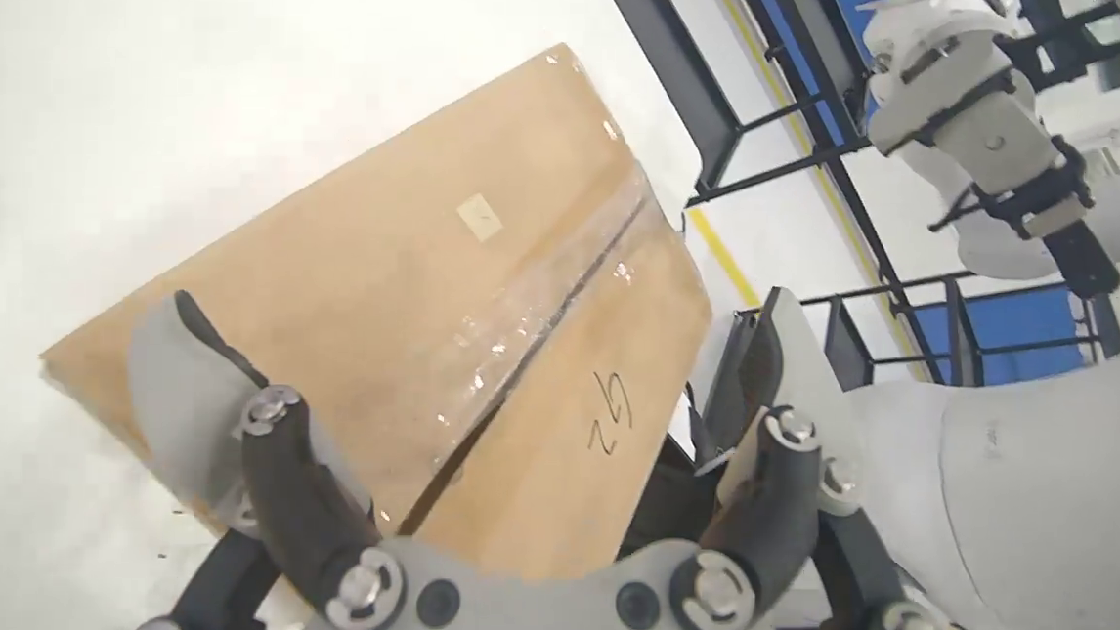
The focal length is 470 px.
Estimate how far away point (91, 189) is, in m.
0.255
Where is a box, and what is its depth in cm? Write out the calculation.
Position in the image: (436, 288)
Opposite edges: (299, 192), (512, 555)
Apparent span = sqrt((512 - 299)**2 + (555 - 192)**2) = 421 px
Real span ~ 17.8 cm
Distance = focal length * real span / apparent span = 470 * 17.8 / 421 = 19.9 cm
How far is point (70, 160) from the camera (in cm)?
25.0
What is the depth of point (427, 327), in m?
0.200
